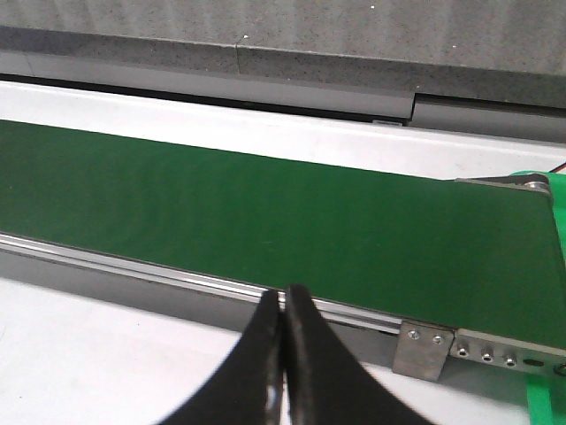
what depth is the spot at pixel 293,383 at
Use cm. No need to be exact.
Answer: 9 cm
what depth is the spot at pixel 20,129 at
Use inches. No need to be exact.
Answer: 19 in
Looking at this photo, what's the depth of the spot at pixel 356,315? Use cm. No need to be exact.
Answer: 30 cm
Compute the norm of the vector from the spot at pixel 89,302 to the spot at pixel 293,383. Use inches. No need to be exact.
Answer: 14 in
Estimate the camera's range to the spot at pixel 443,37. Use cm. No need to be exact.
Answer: 54 cm
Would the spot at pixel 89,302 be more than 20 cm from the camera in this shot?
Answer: Yes
